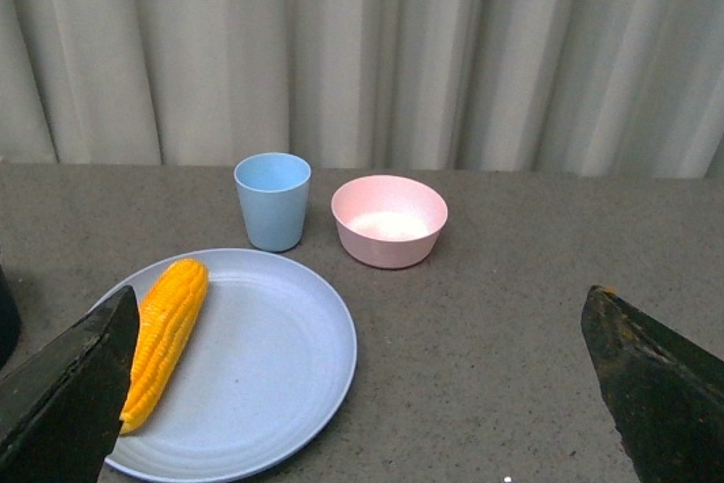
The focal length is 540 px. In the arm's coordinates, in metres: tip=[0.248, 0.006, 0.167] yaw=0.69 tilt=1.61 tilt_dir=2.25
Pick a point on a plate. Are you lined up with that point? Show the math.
Plate: pixel (266, 368)
Going straight down, the gripper lands: below the picture
Gap right in the picture ≈ -0.043 m
Gap up in the picture ≈ 0.230 m
Picture right, in the arm's axes = (cos(yaw), sin(yaw)) = (cos(0.69), sin(0.69)) = (0.771, 0.637)
Picture up, in the arm's axes = (-sin(yaw), cos(yaw)) = (-0.637, 0.771)
Move = gap right × picture right + gap up × picture up = -0.043 × (0.771, 0.637) + 0.230 × (-0.637, 0.771) = (-0.180, 0.150) m
New position = tip + move = (0.248, 0.006) + (-0.180, 0.150) = (0.068, 0.156) m
Length of the move = √((-0.180)² + 0.150²) = 0.234 m
Lined up (within 0.02 m)? 0.234 ≥ 0.02, so no
